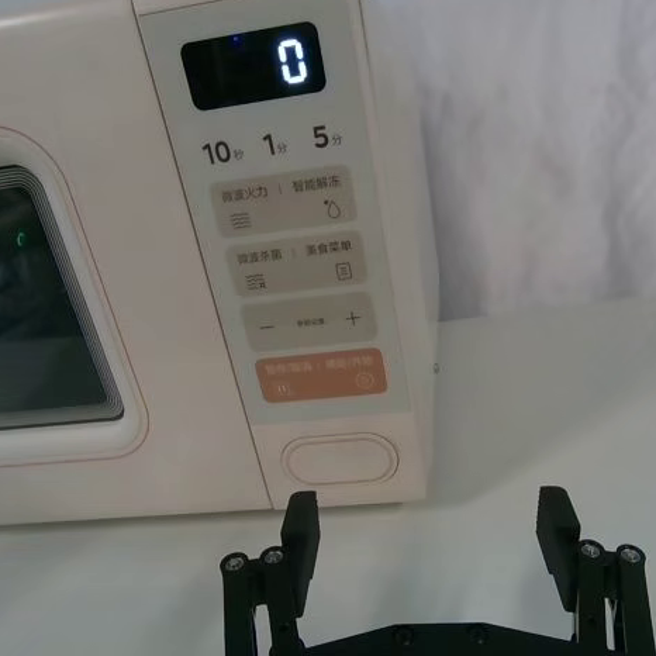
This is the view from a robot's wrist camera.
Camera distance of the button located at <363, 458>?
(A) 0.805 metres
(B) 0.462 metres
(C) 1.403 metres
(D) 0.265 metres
(D)
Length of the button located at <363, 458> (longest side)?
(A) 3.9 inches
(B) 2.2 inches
(B)
